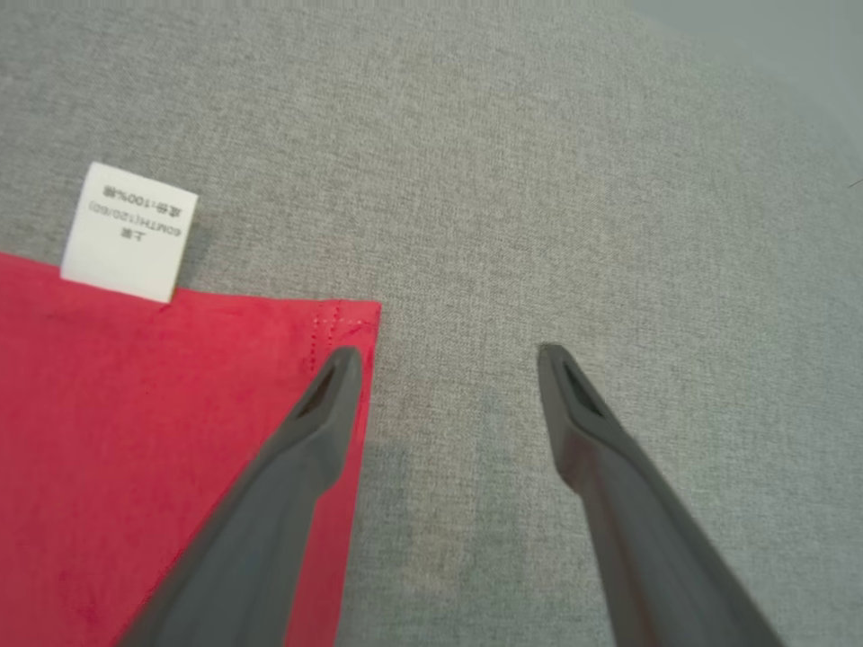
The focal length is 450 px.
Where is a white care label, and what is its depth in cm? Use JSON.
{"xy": [134, 212], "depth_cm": 11.6}
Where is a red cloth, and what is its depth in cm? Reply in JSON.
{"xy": [75, 405], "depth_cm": 11.5}
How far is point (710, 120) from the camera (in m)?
0.232
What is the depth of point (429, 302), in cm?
15.4
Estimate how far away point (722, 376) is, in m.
0.184
